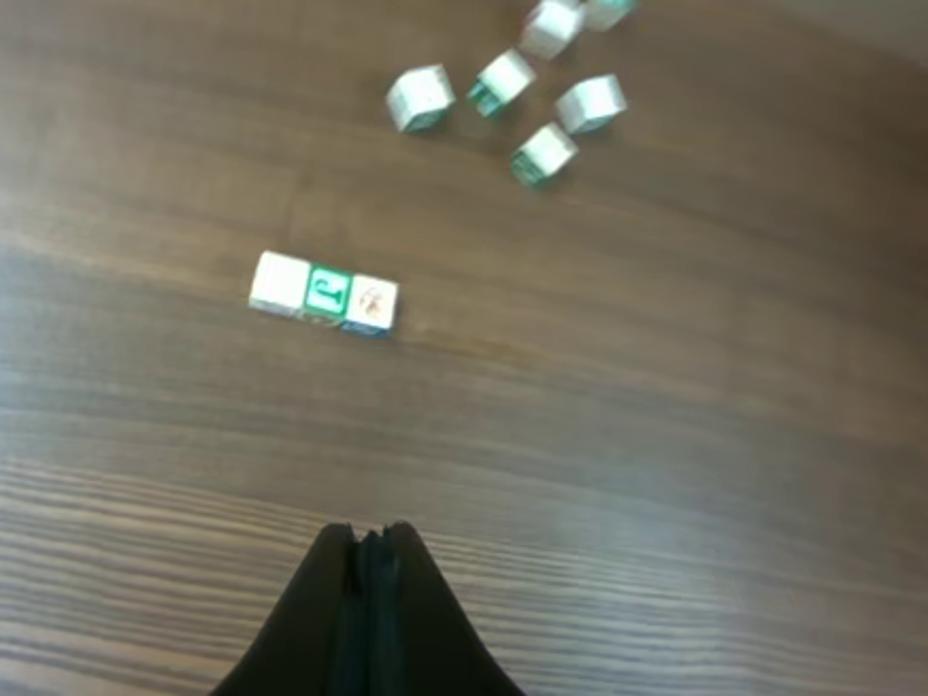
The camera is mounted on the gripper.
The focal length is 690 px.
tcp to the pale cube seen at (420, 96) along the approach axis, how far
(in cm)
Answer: 44.0 centimeters
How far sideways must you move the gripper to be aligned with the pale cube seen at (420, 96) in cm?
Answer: 3.0 centimeters to the right
